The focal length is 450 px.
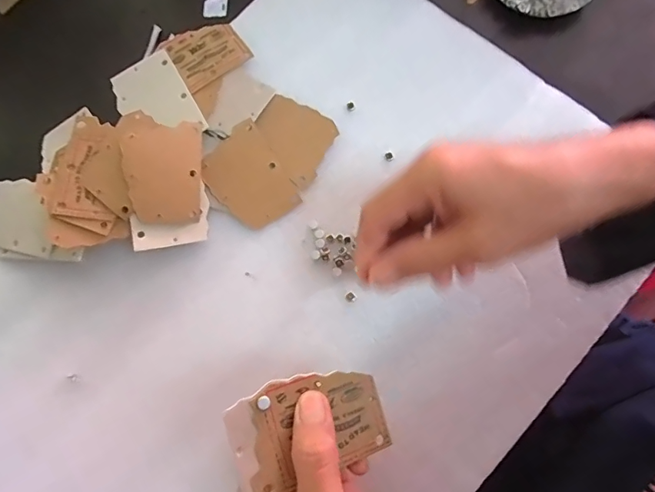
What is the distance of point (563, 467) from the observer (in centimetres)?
28.7

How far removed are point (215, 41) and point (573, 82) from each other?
0.29 m

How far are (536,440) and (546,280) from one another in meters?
0.11

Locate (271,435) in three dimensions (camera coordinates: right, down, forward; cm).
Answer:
(-2.9, 9.9, 23.6)

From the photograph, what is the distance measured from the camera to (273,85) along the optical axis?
1.186 ft

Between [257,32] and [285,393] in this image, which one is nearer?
[285,393]

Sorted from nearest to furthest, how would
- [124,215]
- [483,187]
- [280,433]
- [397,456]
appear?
[483,187] < [280,433] < [397,456] < [124,215]

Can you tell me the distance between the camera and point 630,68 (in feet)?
1.18

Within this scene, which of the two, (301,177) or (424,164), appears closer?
(424,164)

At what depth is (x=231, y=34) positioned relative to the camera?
374 millimetres

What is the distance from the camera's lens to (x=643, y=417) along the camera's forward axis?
11.25 inches

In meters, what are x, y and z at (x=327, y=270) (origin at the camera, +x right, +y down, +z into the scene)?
(0.000, 0.017, 0.323)

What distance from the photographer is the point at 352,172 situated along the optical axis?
1.116ft

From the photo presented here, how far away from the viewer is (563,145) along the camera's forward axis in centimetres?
21.2

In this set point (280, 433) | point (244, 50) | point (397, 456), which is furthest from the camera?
point (244, 50)

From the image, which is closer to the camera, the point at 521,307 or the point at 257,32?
the point at 521,307

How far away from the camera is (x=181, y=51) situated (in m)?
0.37

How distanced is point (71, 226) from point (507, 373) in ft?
1.05

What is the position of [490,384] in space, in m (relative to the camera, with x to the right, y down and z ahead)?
(0.110, 0.093, 0.302)

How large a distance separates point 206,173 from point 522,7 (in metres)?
0.28

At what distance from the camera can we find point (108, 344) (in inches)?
12.78

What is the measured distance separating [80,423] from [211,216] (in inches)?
6.65

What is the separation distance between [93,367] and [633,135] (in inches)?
14.07
